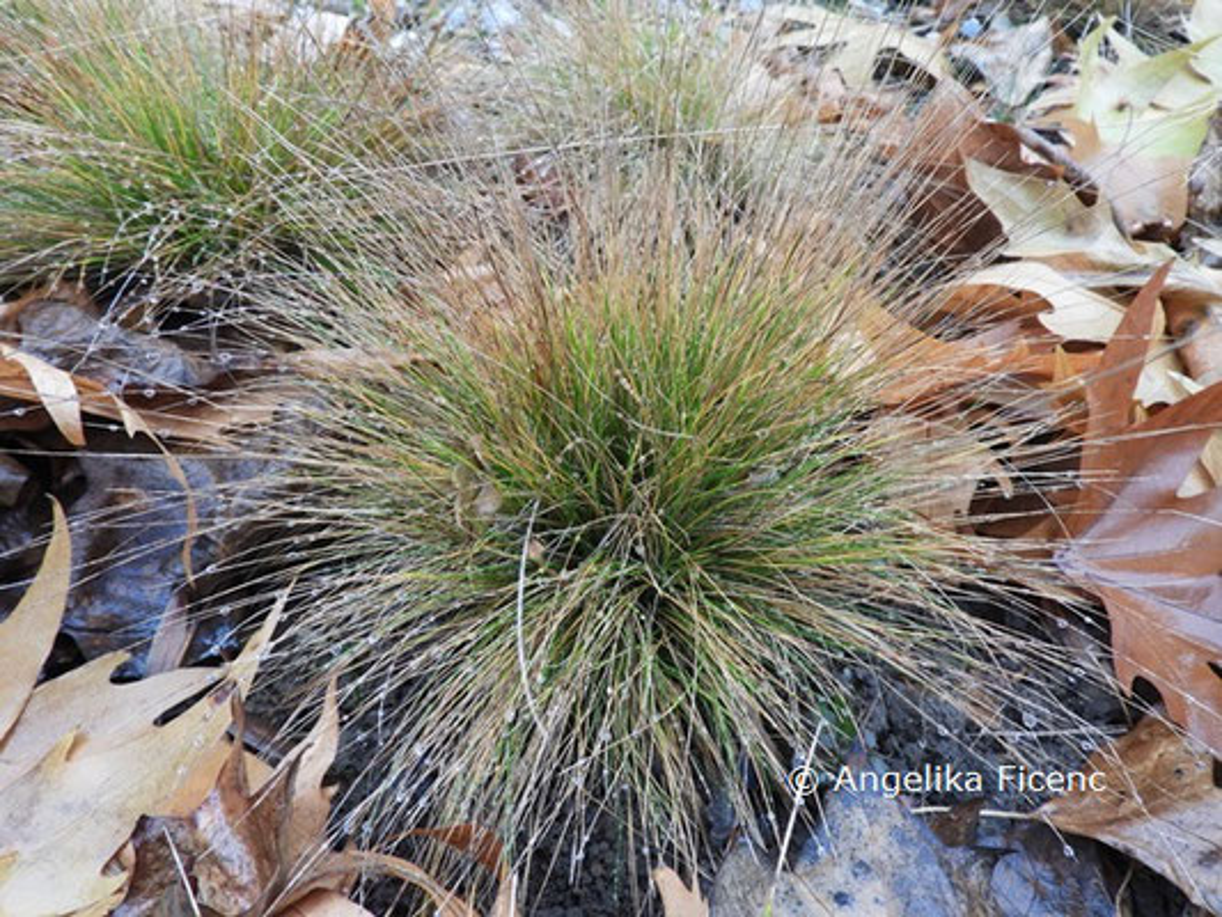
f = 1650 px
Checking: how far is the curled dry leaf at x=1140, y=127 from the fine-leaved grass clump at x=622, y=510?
Approx. 16.9 inches
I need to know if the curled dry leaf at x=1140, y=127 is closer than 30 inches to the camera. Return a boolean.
False
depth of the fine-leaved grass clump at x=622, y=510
Approx. 28.1 inches
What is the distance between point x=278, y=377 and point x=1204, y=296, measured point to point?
Approx. 17.9 inches
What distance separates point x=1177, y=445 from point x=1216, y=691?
Approx. 4.3 inches
